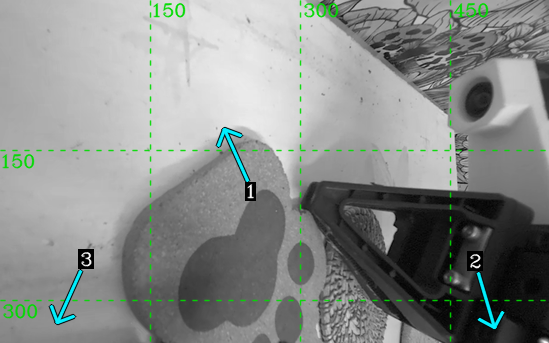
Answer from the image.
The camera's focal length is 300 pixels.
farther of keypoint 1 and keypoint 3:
Keypoint 1
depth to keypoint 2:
0.14 m
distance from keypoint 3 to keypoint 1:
0.09 m
